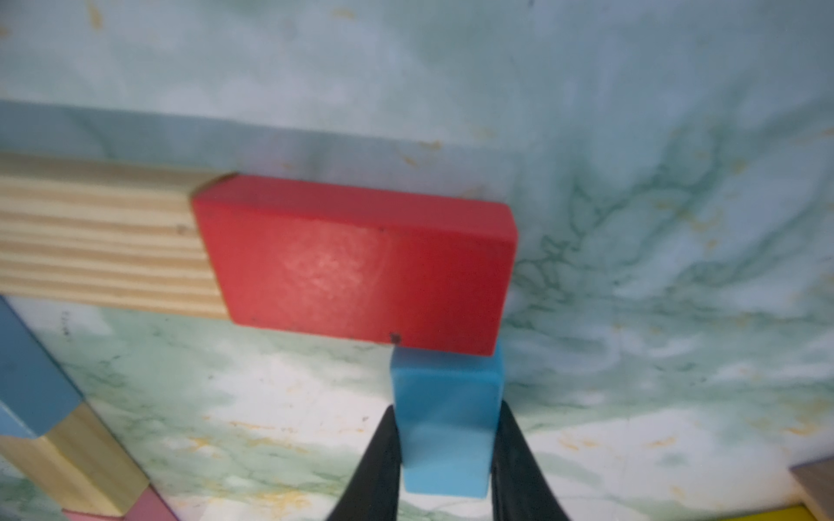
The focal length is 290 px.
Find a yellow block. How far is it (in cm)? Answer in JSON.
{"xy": [88, 478], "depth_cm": 11.9}
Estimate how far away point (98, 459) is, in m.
0.122
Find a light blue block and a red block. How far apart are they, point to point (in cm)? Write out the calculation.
Light blue block: at (447, 386), depth ≈ 7.3 cm
Red block: at (334, 261), depth ≈ 5.9 cm
Gap across the image ≈ 3.8 cm
Depth gap = 7.3 - 5.9 = 1.4 cm
Straight-line distance = √(gap across the image² + depth gap²) = √(3.8² + 1.4²) = 4.0 cm
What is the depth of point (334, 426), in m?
0.109
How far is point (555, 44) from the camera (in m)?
0.051
